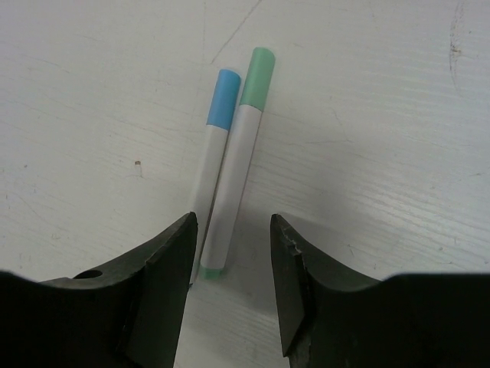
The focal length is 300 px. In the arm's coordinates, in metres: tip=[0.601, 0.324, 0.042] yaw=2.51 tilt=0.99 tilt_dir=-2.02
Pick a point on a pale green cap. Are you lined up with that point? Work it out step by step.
Pale green cap: pixel (256, 88)
Spot straight below the gripper: (239, 221)
Gap right in the image: about 0.011 m
Gap up in the image: about 0.068 m
Image right, in the arm's axes = (cos(yaw), sin(yaw)) = (cos(2.51), sin(2.51)) = (-0.807, 0.590)
Image up, in the arm's axes = (-sin(yaw), cos(yaw)) = (-0.590, -0.807)
Move = gap right * image right + gap up * image up = 0.011 * (-0.807, 0.590) + 0.068 * (-0.590, -0.807) = (-0.049, -0.048) m
New position = tip + move = (0.601, 0.324) + (-0.049, -0.048) = (0.552, 0.276) m
Distance to move = sqrt((-0.049)^2 + (-0.048)^2) = 0.069 m
Lined up (within 0.02 m)? 0.069 >= 0.02, so no
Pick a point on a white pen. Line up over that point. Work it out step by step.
White pen: pixel (240, 145)
Spot straight below the gripper: (239, 221)
Gap right in the image: about 0.002 m
Gap up in the image: about 0.040 m
Image right, in the arm's axes = (cos(yaw), sin(yaw)) = (cos(2.51), sin(2.51)) = (-0.807, 0.590)
Image up, in the arm's axes = (-sin(yaw), cos(yaw)) = (-0.590, -0.807)
Move = gap right * image right + gap up * image up = 0.002 * (-0.807, 0.590) + 0.040 * (-0.590, -0.807) = (-0.025, -0.031) m
New position = tip + move = (0.601, 0.324) + (-0.025, -0.031) = (0.576, 0.293) m
Distance to move = sqrt((-0.025)^2 + (-0.031)^2) = 0.040 m
Lined up already (within 0.02 m)? 0.040 >= 0.02, so no
